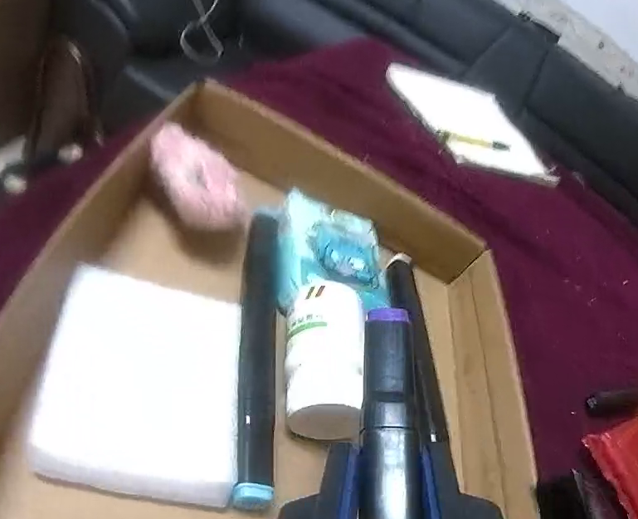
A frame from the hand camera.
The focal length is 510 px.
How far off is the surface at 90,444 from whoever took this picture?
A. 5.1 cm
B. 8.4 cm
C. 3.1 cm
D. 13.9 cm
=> D
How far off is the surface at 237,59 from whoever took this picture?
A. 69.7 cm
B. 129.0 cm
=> B
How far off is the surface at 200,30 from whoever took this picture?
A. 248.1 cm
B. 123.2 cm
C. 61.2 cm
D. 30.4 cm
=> B
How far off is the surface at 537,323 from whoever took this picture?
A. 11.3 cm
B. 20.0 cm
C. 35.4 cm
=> C
